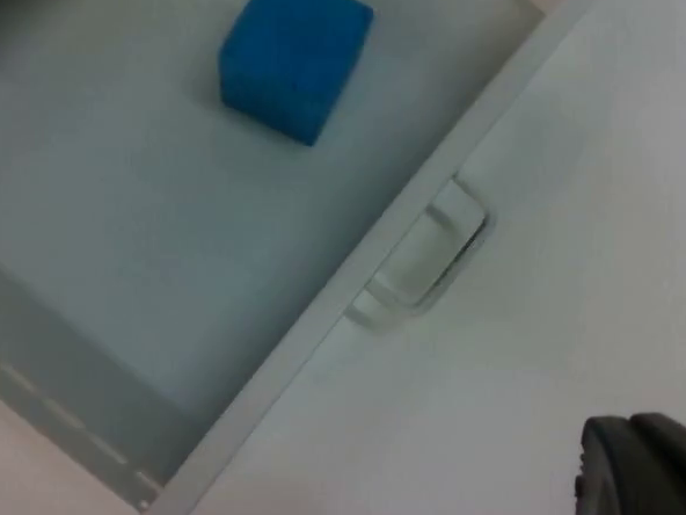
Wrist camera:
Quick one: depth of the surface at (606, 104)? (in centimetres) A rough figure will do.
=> Approximately 37 centimetres.
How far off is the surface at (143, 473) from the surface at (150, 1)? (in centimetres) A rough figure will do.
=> Approximately 23 centimetres.
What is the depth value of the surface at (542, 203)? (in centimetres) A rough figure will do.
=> Approximately 35 centimetres.
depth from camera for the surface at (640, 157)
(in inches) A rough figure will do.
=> Approximately 14 inches.
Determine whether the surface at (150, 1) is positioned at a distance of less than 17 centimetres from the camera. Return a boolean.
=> False
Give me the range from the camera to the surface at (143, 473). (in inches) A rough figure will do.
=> Approximately 12 inches.
